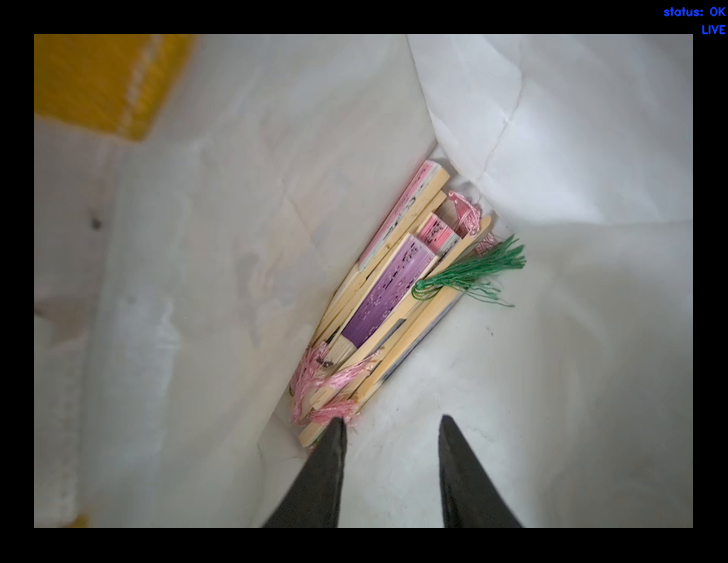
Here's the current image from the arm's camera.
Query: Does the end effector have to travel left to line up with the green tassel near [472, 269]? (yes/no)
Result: no
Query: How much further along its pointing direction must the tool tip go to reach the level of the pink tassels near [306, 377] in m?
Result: 0.14 meters
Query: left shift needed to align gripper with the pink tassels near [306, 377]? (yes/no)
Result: yes
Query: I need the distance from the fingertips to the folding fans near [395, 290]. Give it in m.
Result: 0.15 meters
